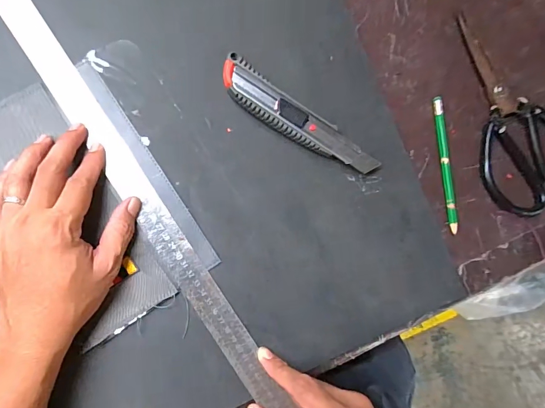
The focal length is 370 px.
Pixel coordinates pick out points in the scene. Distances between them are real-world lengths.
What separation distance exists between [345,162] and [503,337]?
126.0 cm

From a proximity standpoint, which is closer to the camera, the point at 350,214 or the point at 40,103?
the point at 40,103

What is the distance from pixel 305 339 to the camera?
34.7 centimetres

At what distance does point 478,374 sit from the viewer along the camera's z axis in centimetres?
126.6

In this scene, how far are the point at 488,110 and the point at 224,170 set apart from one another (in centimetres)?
28.5

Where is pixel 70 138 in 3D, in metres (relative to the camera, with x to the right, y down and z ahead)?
(-0.169, -0.055, 0.293)

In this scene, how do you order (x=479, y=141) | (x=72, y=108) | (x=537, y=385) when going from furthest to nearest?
(x=537, y=385) > (x=479, y=141) > (x=72, y=108)

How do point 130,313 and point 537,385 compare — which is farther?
point 537,385

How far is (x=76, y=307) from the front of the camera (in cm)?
25.9

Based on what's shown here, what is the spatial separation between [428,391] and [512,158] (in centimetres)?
110.9

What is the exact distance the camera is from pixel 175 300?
1.035ft

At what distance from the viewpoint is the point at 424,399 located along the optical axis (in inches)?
49.81

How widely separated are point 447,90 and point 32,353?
17.58 inches

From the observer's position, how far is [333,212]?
0.367m

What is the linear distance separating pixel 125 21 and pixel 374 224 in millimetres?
306

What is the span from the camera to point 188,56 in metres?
0.343

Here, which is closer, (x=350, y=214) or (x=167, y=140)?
(x=167, y=140)

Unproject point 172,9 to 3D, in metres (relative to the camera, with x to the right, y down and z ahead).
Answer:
(-0.096, -0.184, 0.348)

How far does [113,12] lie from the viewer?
0.335 meters

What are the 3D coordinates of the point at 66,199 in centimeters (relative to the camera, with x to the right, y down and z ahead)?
(-15.7, -0.4, 26.5)

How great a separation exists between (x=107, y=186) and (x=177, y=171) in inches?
2.45

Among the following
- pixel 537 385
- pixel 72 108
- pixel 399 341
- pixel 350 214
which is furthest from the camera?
pixel 537 385

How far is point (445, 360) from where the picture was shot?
1250mm
